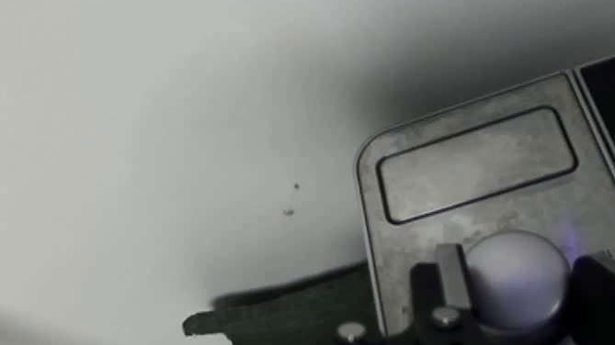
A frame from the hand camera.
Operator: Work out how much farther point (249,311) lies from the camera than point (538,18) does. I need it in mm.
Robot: 94
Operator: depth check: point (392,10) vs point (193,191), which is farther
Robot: point (193,191)
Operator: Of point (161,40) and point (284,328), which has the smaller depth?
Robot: point (161,40)
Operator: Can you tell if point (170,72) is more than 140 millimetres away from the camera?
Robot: yes
